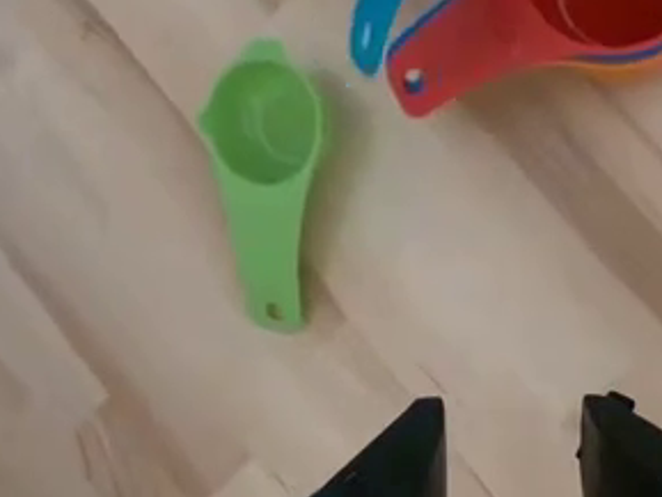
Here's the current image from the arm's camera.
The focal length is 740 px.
Question: What is the depth value of point (111, 184)?
Options: 293 millimetres | 428 millimetres | 201 millimetres | 625 millimetres
Answer: 428 millimetres

Question: How much farther away does point (255, 310) sit than point (525, 26)?
Options: 210 millimetres | 111 millimetres
Answer: 111 millimetres

Question: I'd like to know which is nearer the camera: point (5, 202) or point (365, 140).
Options: point (5, 202) | point (365, 140)
Answer: point (365, 140)

